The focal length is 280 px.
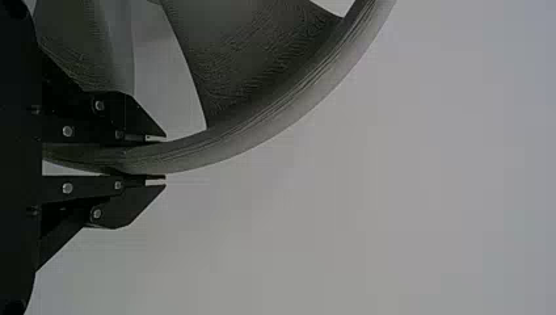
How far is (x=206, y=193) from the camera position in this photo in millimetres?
238

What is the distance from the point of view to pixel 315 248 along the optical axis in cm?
23.2

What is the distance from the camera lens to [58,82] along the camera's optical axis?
3.96 inches

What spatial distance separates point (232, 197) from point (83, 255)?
0.467ft

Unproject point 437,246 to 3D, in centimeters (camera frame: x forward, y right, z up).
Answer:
(22.6, 12.7, -6.9)

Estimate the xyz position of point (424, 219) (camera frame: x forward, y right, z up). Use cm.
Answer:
(22.7, 11.6, -4.8)

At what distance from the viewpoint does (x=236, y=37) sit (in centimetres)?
13.2

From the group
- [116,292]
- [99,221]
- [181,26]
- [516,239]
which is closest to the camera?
[99,221]

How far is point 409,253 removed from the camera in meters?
0.23

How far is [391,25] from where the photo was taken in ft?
0.75

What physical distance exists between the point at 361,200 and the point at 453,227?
2.99 inches

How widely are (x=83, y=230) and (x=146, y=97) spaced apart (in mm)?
128

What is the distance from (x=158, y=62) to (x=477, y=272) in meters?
0.32

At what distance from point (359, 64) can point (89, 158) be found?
200 mm

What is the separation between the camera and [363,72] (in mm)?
231

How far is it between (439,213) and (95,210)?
0.23 metres

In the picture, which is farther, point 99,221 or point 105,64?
point 105,64

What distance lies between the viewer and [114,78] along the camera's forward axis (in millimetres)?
153

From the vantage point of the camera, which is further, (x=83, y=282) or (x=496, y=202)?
(x=83, y=282)

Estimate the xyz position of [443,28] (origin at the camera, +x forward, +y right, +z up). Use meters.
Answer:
(0.227, 0.133, 0.107)

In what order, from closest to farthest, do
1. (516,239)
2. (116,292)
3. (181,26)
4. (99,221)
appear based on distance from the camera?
(99,221) < (181,26) < (516,239) < (116,292)

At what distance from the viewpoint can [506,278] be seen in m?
0.22

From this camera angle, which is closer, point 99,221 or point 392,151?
point 99,221
